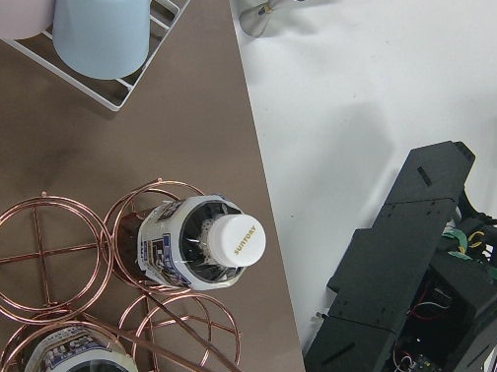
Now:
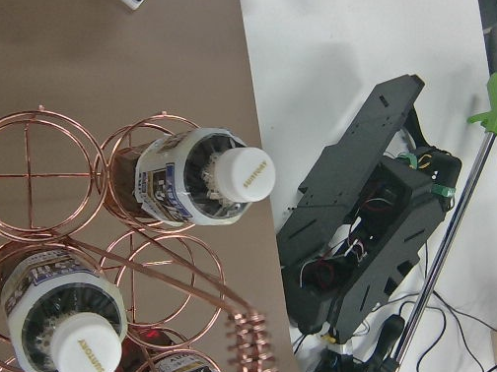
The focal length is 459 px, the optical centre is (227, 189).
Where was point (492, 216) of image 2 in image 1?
out of view
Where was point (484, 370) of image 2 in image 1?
out of view
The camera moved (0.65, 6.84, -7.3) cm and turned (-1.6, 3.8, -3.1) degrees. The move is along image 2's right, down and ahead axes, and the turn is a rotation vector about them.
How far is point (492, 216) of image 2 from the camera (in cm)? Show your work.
In image 1: out of view, so can't triangulate
Depth ≈ 101.6 cm
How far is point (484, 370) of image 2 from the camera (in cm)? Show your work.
In image 1: out of view, so can't triangulate
Depth ≈ 96.7 cm
